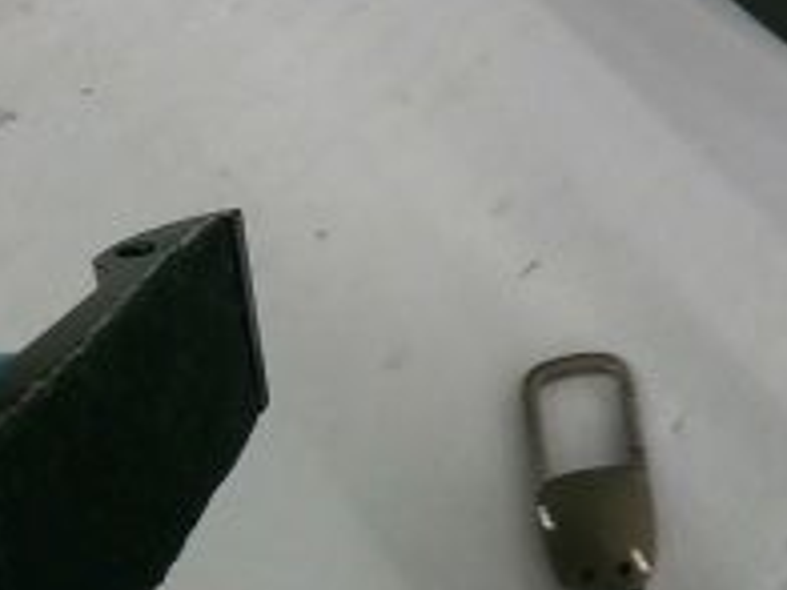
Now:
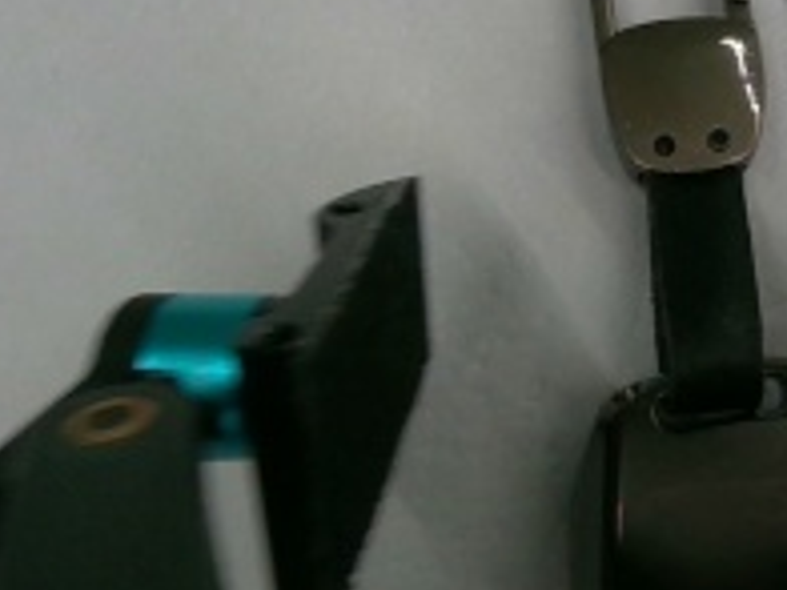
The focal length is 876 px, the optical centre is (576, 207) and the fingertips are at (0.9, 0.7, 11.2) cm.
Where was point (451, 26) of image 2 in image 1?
[426, 463]
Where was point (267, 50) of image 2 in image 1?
[287, 487]
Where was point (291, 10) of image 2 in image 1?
[304, 453]
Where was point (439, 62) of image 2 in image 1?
[417, 493]
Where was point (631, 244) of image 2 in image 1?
out of view
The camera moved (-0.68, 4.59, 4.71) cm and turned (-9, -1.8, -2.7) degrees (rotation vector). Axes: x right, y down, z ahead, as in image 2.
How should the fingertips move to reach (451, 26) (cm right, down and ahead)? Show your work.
In image 1: (426, 463)
Lens distortion: small
Without the rotation = (426, 463) rotated by (9, 1.8, 2.7) degrees = (450, 312)
Shift in y = 312 - 26 = 286 px
Pixels from centre = 312 - 207 = 105 px
Depth = (focal length · move down - pixels from centre · move ahead) / shift = (876 · 4.59 - 105 · 4.71) / 286 = (4020.84 - 494.55) / 286 = 3526.29 / 286 = 12.3 cm
Right of the camera = (x - centre x) · depth / focal length = (451 - 576) · 12.3 / 876 = -1.8 cm
Down from the camera = (y - centre y) · depth / focal length = (26 - 207) · 12.3 / 876 = -2.5 cm
From the fingertips = (right, down, depth) - fingertips = (-1.8, -2.5, 12.3) - (0.9, 0.7, 11.2) = (-2.7, -3.2, 1.1) cm
Between the fingers? no
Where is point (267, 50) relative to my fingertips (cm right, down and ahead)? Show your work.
In image 1: (287, 487)
Lens distortion: small
Without the rotation = (287, 487) rotated by (9, 1.8, 2.7) degrees = (318, 327)
Shift in y = 327 - 50 = 277 px
Pixels from centre = 327 - 207 = 120 px
Depth = (focal length · move down - pixels from centre · move ahead) / shift = (876 · 4.59 - 120 · 4.71) / 277 = (4020.84 - 565.2) / 277 = 3455.64 / 277 = 12.5 cm
Right of the camera = (x - centre x) · depth / focal length = (267 - 576) · 12.5 / 876 = -4.4 cm
Down from the camera = (y - centre y) · depth / focal length = (50 - 207) · 12.5 / 876 = -2.2 cm
From the fingertips = (right, down, depth) - fingertips = (-4.4, -2.2, 12.5) - (0.9, 0.7, 11.2) = (-5.3, -2.9, 1.3) cm
Between the fingers? no
